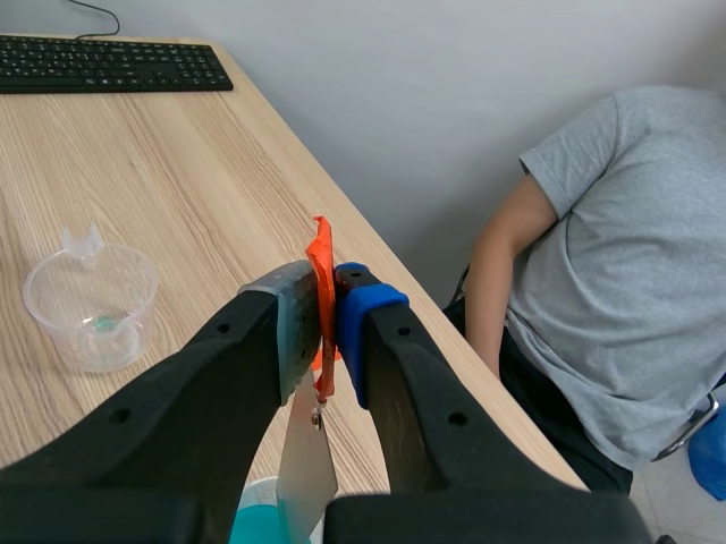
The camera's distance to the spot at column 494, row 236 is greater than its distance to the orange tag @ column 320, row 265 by 67.6 cm.
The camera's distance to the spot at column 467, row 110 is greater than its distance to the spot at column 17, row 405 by 50.3 cm.
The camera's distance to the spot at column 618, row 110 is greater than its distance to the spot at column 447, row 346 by 15.7 cm.
